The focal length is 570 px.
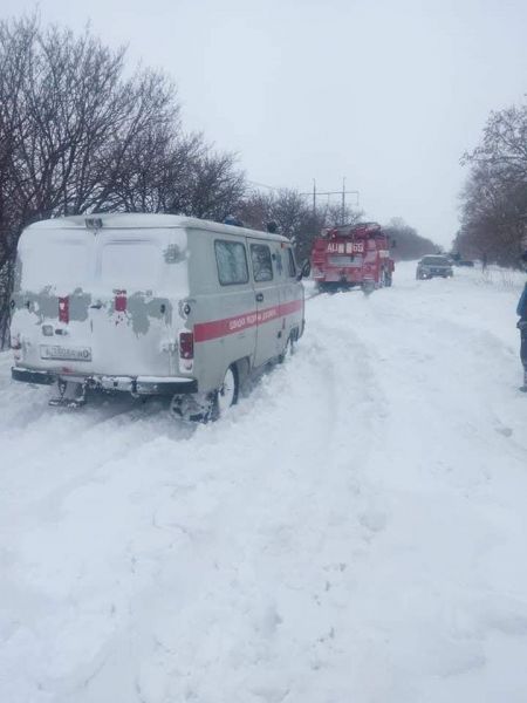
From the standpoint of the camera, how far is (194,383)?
18.6 feet

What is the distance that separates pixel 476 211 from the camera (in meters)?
38.1

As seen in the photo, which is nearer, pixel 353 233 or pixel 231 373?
pixel 231 373

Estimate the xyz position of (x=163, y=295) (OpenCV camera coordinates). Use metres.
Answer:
(-0.97, -0.54, 5.55)

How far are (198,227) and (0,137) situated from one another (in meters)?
7.40

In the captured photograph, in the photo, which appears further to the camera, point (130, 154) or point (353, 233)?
point (353, 233)

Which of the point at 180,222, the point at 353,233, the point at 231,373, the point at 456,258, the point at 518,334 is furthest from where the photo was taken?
the point at 456,258

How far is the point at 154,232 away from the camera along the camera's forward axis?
221 inches

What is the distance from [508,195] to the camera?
25500mm

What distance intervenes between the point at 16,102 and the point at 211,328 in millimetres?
9062

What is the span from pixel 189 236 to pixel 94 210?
362 inches

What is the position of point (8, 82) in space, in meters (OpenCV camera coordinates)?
(-5.26, -5.55, 11.81)

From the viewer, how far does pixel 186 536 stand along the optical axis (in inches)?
149

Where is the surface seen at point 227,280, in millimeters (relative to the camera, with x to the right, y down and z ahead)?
(-406, -806, 6504)

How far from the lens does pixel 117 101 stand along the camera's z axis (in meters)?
13.8

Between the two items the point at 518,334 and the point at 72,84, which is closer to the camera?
the point at 518,334

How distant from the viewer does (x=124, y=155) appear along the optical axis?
14156mm

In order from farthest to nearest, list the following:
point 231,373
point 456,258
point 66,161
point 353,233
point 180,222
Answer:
point 456,258 → point 353,233 → point 66,161 → point 231,373 → point 180,222

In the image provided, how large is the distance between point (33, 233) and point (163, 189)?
11.5 m

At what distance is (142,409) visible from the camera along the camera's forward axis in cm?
664

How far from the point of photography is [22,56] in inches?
481

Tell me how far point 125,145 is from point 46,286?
365 inches

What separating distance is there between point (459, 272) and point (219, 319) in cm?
4284
